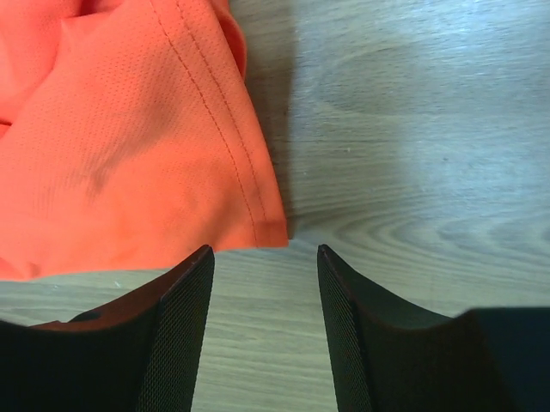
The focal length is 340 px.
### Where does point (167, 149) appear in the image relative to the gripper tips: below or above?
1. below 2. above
2

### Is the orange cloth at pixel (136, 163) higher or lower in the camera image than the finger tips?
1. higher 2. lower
1

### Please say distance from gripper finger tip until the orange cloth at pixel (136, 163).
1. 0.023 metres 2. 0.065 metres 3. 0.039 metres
2

